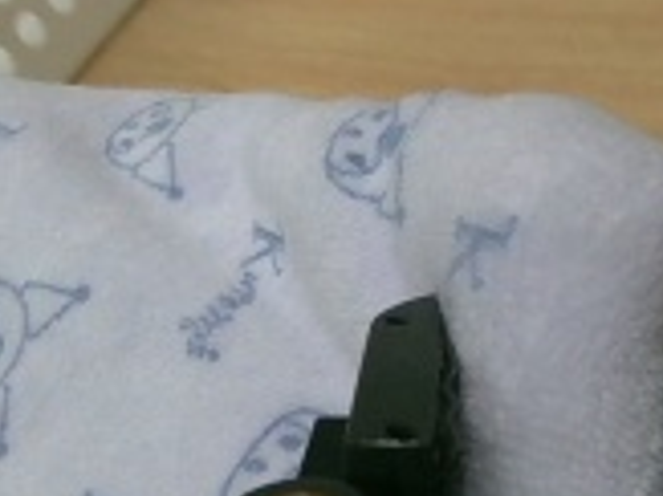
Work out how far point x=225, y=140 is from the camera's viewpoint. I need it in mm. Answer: About 155 millimetres.
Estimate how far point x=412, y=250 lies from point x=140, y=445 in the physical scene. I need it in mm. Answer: About 39 millimetres.
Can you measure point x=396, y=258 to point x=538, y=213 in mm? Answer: About 26 millimetres.
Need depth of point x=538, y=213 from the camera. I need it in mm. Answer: About 91 millimetres.
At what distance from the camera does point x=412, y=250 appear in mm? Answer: About 110 millimetres.
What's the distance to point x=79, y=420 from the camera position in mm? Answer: About 112 millimetres.
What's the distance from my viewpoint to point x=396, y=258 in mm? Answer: About 113 millimetres.
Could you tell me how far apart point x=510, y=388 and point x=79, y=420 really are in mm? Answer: About 55 millimetres.
